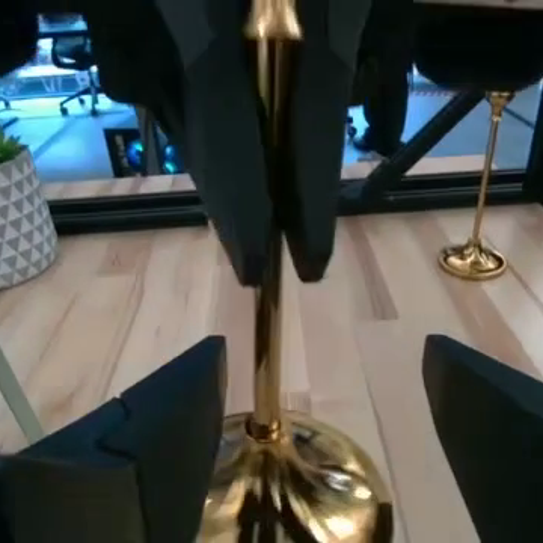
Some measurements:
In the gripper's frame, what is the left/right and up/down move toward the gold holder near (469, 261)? right: 18.0 cm, then down: 10.1 cm
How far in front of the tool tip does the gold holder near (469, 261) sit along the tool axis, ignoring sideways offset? approximately 38.0 cm
